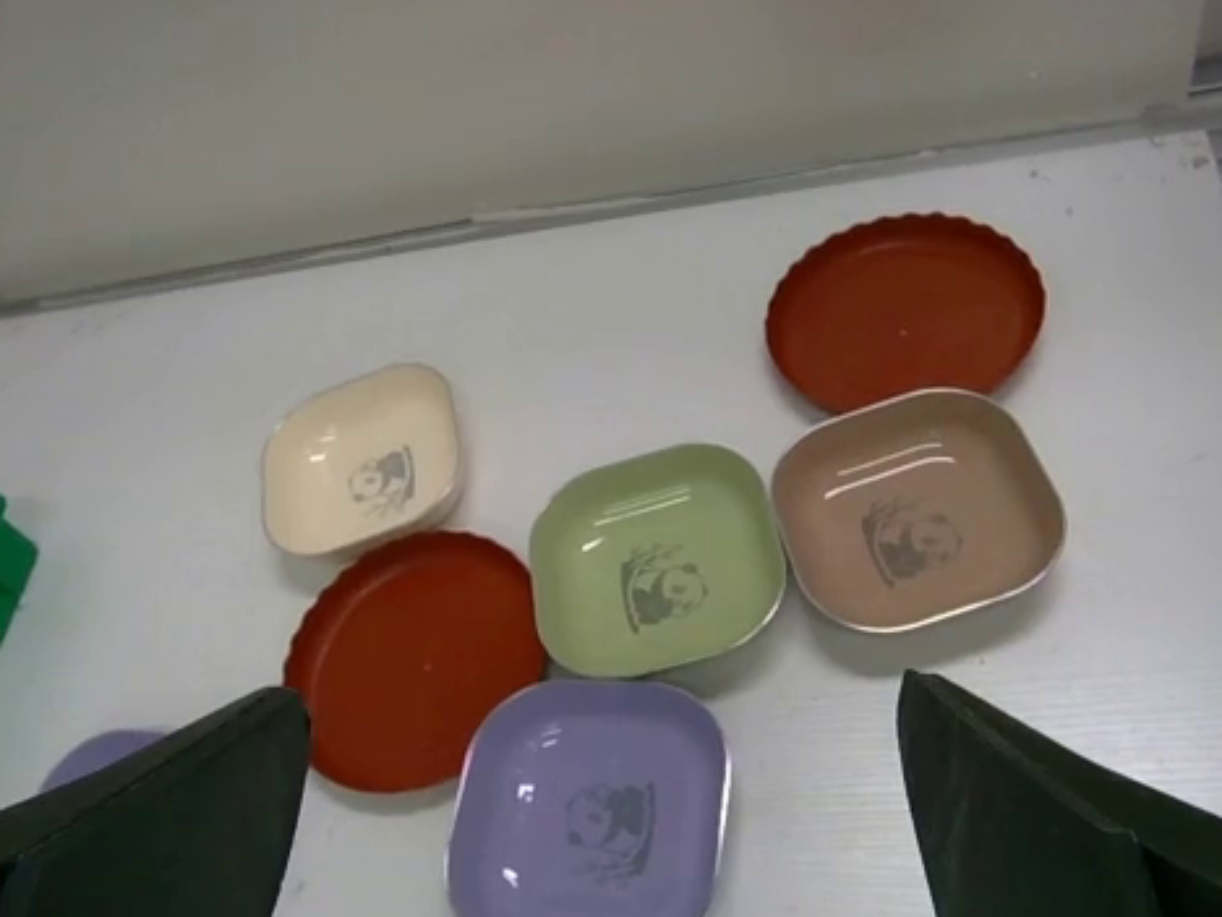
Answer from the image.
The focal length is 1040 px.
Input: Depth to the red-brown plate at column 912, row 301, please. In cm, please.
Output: Close to 67.3 centimetres.
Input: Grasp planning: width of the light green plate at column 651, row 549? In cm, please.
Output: Approximately 14.5 centimetres.
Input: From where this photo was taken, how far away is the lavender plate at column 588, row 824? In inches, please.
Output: The depth is 21.6 inches.
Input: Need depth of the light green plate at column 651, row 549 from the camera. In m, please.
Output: The camera is 0.628 metres from the light green plate at column 651, row 549.
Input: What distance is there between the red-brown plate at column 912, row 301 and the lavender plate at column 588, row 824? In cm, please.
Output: Close to 39.3 centimetres.
